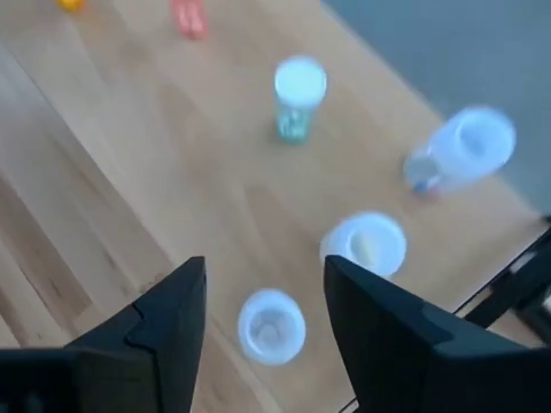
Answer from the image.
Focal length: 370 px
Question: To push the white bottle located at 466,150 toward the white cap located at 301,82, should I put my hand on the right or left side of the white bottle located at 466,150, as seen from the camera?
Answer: Right.

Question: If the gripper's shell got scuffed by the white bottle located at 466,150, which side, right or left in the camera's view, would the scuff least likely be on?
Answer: Left.

